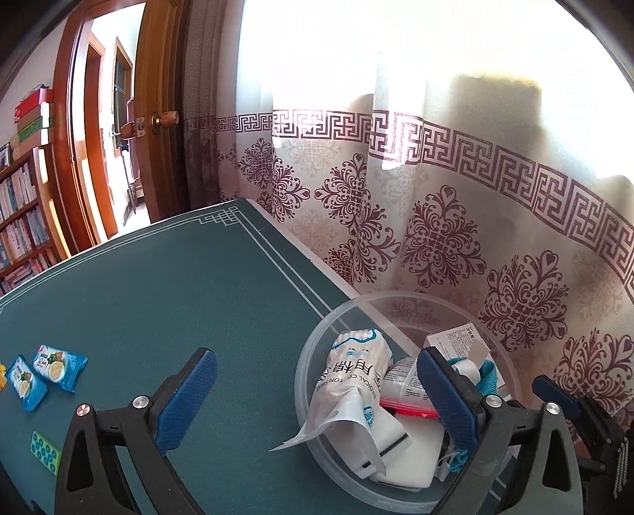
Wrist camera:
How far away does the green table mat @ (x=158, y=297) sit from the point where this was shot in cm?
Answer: The green table mat @ (x=158, y=297) sits about 26.9 centimetres away.
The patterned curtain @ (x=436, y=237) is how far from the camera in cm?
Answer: Maybe 28.9 centimetres.
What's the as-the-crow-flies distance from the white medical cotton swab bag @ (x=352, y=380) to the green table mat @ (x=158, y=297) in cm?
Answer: Estimated: 26.8 centimetres.
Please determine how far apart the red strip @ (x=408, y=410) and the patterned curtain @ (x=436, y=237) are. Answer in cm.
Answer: Estimated: 21.9 centimetres.
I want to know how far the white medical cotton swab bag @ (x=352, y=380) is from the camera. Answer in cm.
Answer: The depth is 13.6 centimetres.
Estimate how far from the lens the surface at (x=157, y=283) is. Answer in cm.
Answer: Somewhere near 28.9 centimetres.
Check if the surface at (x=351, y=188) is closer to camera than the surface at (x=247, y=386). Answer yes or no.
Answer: no
